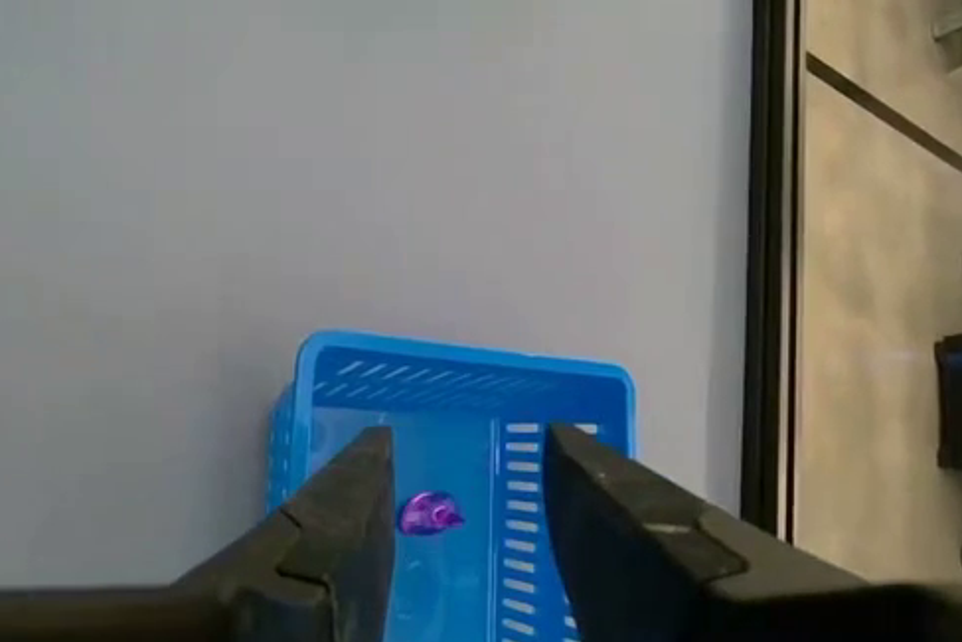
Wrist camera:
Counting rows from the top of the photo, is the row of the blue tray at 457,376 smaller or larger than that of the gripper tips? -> smaller
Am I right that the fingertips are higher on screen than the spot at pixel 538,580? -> yes
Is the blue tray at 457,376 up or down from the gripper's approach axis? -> down
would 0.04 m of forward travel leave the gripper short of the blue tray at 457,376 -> yes
